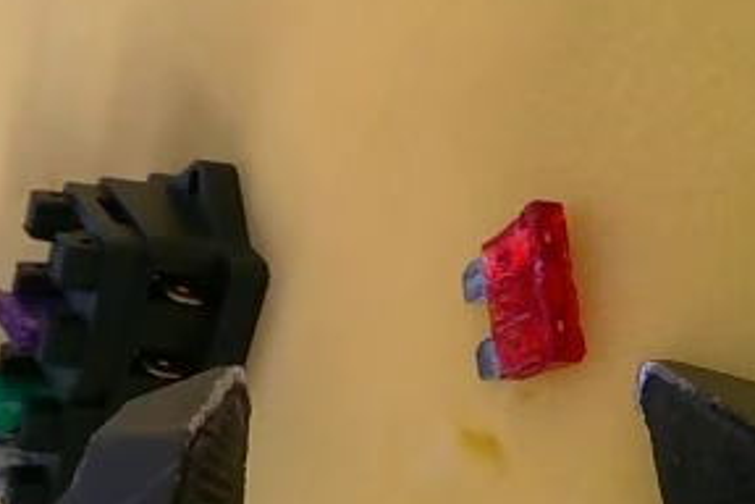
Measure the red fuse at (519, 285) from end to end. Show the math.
True size ≈ 1.8 cm
Edges: (510, 223), (533, 374)
Size in pixels = sqrt((533 - 510)^2 + (374 - 223)^2) = 153 px
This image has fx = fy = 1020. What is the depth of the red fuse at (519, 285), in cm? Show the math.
Depth = focal length * true size / size in pixels = 1020 * 1.8 / 153 = 12.0 cm
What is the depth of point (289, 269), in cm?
17.9
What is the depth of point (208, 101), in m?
0.215
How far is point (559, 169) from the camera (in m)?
0.121
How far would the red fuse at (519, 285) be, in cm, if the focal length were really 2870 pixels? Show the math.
Depth = focal length * true size / size in pixels = 2870 * 1.8 / 153 = 33.8 cm
